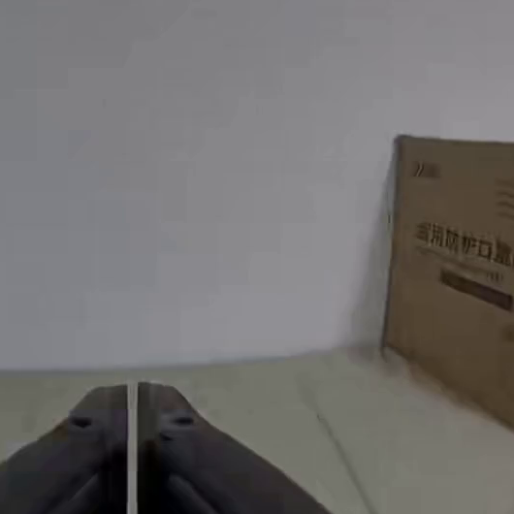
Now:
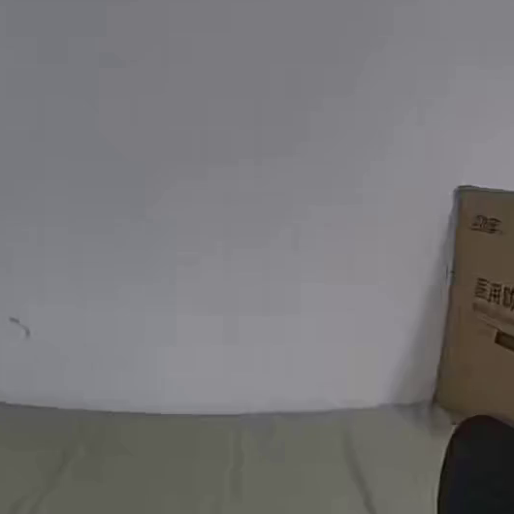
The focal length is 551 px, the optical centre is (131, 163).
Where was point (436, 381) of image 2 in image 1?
[385, 321]
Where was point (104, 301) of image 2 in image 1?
[60, 259]
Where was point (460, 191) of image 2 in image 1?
[399, 140]
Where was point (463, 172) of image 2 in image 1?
[401, 123]
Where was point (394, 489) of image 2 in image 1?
[356, 424]
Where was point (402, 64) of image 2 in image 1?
[342, 19]
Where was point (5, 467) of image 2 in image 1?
out of view
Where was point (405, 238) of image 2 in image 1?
[349, 186]
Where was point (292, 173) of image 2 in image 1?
[238, 126]
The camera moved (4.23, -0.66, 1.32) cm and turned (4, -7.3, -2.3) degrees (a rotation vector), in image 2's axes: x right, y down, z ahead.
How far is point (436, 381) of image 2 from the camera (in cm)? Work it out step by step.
In image 1: (385, 321)
Lens distortion: too large to triangulate
Depth by eye: about 108.2 cm
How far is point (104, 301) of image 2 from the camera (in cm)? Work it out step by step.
In image 1: (60, 259)
Lens distortion: small
With the camera's turn undone = (60, 259) rotated by (-4, 7.3, 2.3) degrees = (126, 297)
Disparity in x = 126 - 104 = 22 px
Pixels from centre = 126 - 131 = -5 px
Depth = (focal length * move right - pixels from centre * move ahead) / disparity = (551 * 4.23 - (-5) * 1.32) / 22 = (2330.73 - (-6.6)) / 22 = 2337.33 / 22 = 106.2 cm
